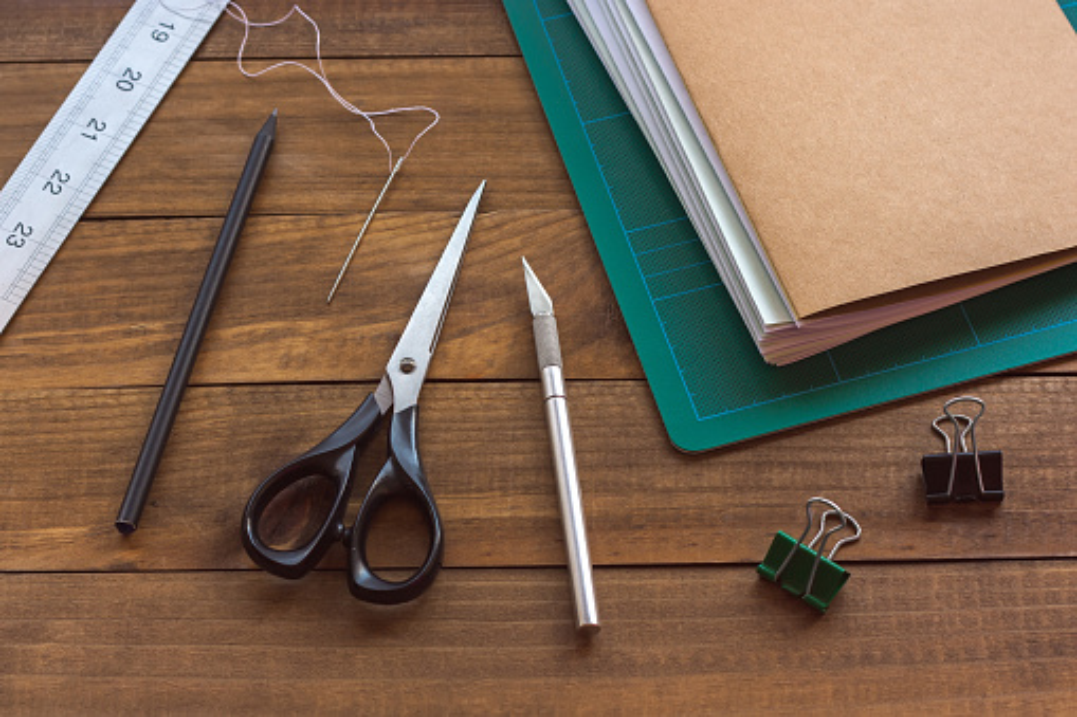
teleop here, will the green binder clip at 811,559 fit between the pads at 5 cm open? Yes
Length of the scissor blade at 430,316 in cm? 9.6
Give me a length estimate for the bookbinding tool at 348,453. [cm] 16.1
